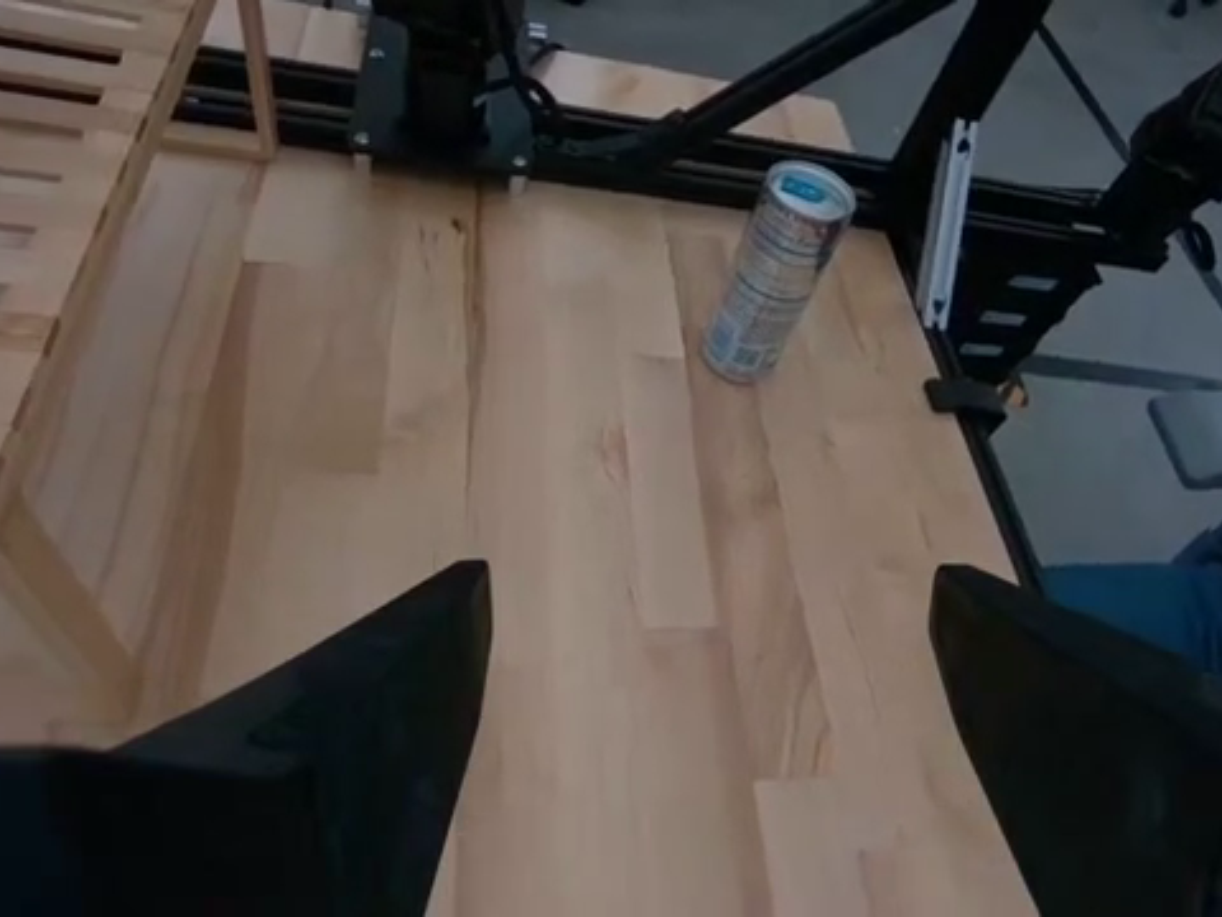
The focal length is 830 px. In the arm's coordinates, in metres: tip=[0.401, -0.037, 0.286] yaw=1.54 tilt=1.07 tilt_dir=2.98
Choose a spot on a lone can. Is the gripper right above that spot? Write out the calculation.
Lone can: pixel (772, 266)
Going straight down, the gripper lands: below the picture
Offset right in the picture ≈ 0.097 m
Offset up in the picture ≈ 0.335 m
Picture right, in the arm's axes = (cos(yaw), sin(yaw)) = (cos(1.54), sin(1.54)) = (0.031, 1.000)
Picture up, in the arm's axes = (-sin(yaw), cos(yaw)) = (-1.000, 0.031)
Move = offset right × picture right + offset up × picture up = 0.097 × (0.031, 1.000) + 0.335 × (-1.000, 0.031) = (-0.332, 0.107) m
Goal = tip + move = (0.401, -0.037) + (-0.332, 0.107) = (0.069, 0.070) m
Distance to move = √((-0.332)² + 0.107²) = 0.349 m
Lined up (within 0.02 m)? 0.349 ≥ 0.02, so no
